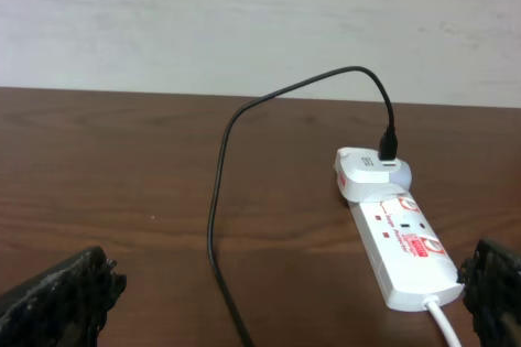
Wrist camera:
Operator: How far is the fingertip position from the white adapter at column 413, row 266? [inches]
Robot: 8.9 inches
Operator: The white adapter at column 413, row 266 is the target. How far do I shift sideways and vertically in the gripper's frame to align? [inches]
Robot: 4.1 inches to the right, 5.3 inches down
